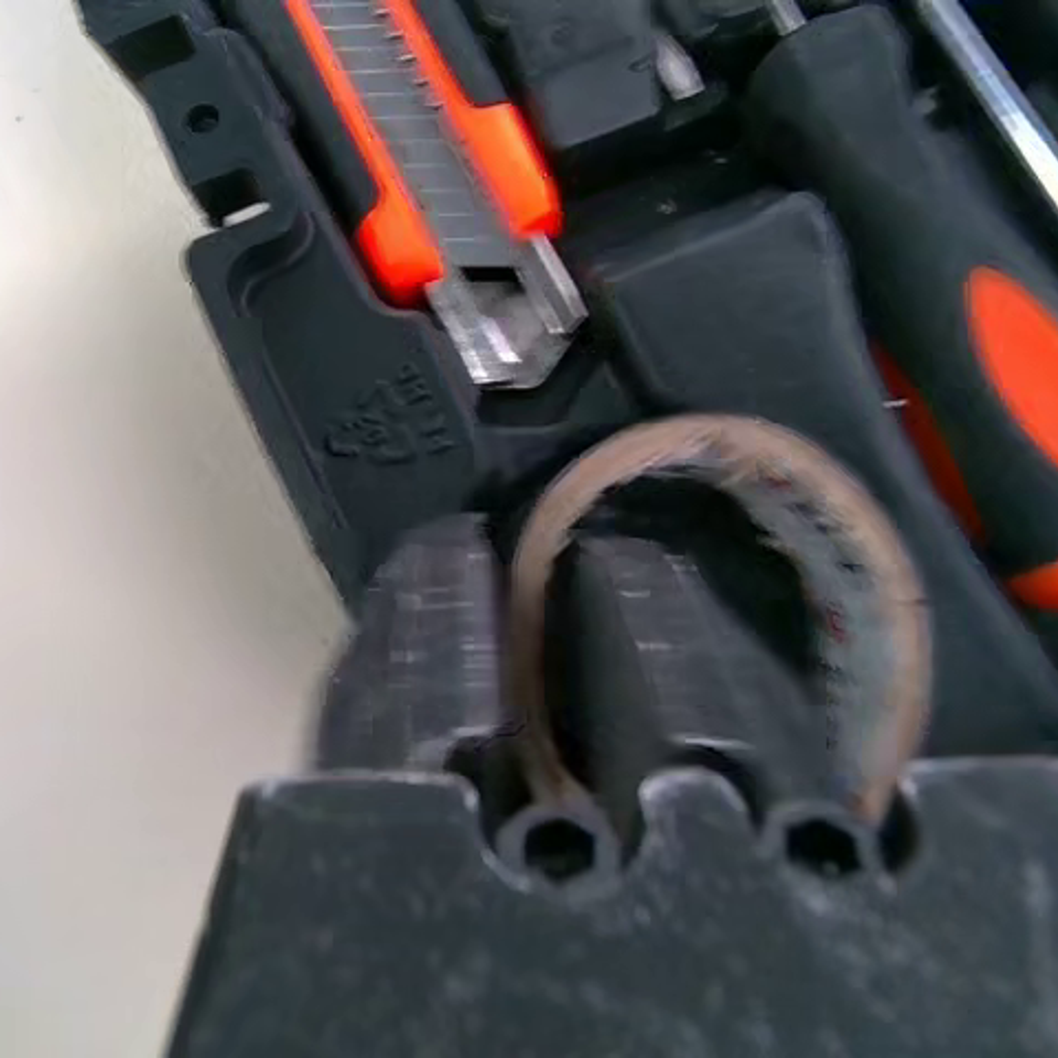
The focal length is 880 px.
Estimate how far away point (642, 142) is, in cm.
13.3
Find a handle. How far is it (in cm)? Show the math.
Location: (1010, 364)
Edge pixels: (892, 355), (1043, 269)
Apparent span = √((1043 − 892)² + (355 − 269)²) = 174 px
Physical span ≈ 2.2 cm
Depth = focal length × physical span ÷ apparent span = 880 × 2.2 ÷ 174 = 11.1 cm
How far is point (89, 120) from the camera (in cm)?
15.6
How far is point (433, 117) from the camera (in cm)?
12.8
